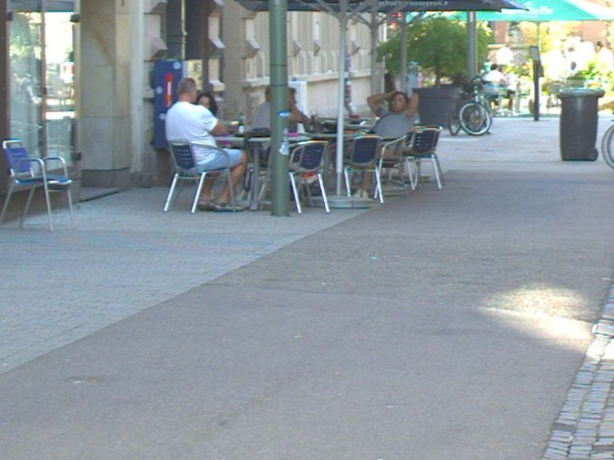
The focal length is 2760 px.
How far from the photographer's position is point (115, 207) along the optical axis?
28127 mm

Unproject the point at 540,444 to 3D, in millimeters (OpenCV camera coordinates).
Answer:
(980, 892, 11574)

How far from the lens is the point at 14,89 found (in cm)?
2512

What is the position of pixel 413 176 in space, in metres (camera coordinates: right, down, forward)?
(1.30, -0.65, 33.67)

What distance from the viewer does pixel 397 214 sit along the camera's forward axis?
90.6 feet

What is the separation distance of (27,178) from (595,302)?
8273 millimetres

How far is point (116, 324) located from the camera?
16.2m

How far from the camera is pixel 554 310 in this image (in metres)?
17.9

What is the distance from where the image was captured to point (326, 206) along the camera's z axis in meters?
28.7

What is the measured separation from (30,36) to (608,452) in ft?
46.8

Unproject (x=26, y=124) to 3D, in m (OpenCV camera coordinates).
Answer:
(-2.56, -0.96, 25.22)

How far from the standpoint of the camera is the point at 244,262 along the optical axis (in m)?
21.0

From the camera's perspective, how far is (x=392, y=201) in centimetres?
2889

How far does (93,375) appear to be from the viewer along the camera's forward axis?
13.7 m
